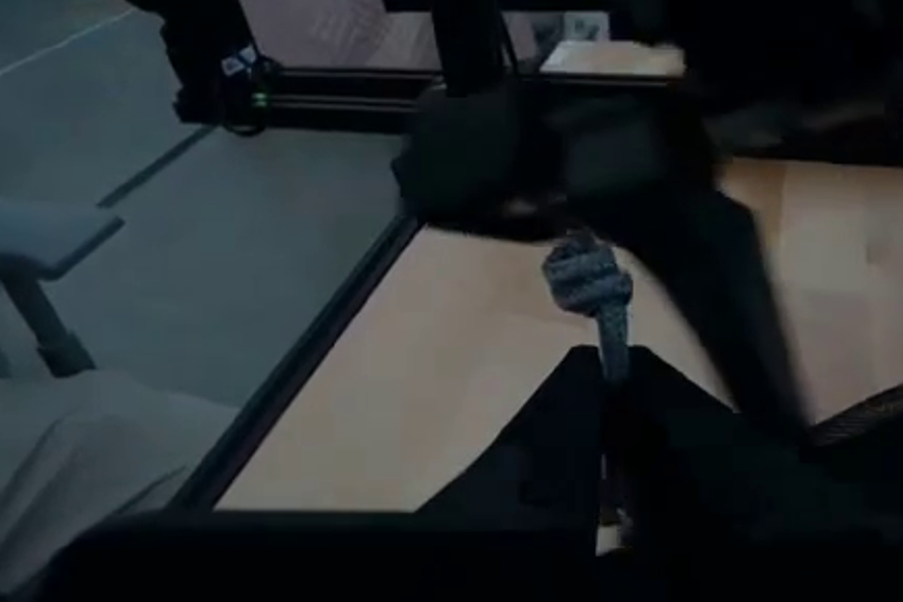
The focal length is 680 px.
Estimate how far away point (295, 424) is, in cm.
29.9
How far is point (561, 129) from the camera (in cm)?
14.3
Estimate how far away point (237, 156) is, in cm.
211.6
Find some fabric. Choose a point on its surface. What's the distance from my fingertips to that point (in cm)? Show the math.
Where the fingertips would meet: pixel (602, 372), depth ≈ 10.9 cm
Fabric: pixel (15, 459), depth ≈ 57.7 cm
Ahead = object depth − fingertip depth = 57.7 − 10.9 = 46.8 cm
Right of the fingertips ≈ -46.2 cm
Down from the fingertips ≈ 15.6 cm
Distance = √(ahead² + right² + down²) = √(46.8² + (-46.2)² + 15.6²) = 67.6 cm
